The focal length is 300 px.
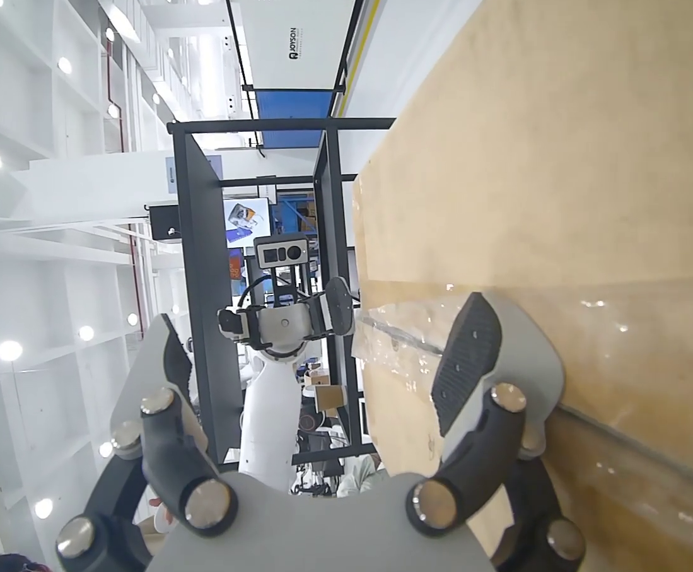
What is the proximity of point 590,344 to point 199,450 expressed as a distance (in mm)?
97

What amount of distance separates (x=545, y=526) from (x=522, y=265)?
0.064m

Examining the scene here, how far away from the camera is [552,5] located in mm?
66

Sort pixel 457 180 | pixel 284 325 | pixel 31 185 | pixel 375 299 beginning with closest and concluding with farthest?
pixel 457 180 → pixel 375 299 → pixel 284 325 → pixel 31 185

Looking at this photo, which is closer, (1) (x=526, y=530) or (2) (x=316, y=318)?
(1) (x=526, y=530)

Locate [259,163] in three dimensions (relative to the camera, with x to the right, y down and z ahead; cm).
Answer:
(-105.0, -142.8, 357.0)

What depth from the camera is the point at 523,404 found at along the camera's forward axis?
2.79 inches

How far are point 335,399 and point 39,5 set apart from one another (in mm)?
5259

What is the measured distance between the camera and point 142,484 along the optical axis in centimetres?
7.1

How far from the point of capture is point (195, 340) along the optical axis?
25.05 inches

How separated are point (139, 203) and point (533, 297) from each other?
410.6 cm

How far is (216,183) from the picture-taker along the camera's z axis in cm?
86.4

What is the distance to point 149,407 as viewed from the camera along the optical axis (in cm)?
7.3

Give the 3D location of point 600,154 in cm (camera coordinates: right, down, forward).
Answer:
(5.5, -2.8, 6.4)

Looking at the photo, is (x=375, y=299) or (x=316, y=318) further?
(x=316, y=318)

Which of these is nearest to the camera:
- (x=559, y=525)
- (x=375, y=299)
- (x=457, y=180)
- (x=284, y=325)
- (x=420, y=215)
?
(x=559, y=525)

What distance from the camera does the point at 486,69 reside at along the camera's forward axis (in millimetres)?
93

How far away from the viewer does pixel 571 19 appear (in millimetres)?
63

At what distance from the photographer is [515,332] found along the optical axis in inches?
3.20

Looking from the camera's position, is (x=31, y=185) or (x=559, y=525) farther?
(x=31, y=185)

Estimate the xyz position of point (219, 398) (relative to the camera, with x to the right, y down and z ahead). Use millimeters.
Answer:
(-295, 265, 692)

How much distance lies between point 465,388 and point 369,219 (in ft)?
0.555
